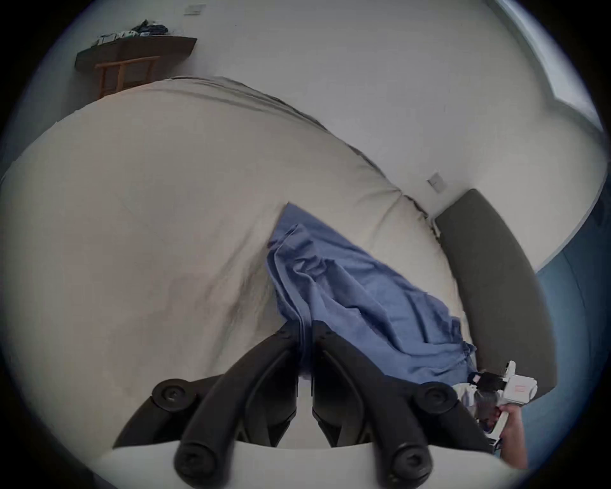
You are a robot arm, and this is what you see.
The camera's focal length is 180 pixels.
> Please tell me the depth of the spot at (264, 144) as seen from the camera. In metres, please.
about 0.460 metres
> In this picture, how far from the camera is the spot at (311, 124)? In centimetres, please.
about 85.8 centimetres
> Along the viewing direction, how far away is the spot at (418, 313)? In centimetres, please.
about 39.5 centimetres
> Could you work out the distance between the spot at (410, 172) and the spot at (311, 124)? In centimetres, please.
about 75.8 centimetres
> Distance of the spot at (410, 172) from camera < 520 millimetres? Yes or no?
no
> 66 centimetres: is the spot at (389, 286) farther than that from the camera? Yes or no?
no
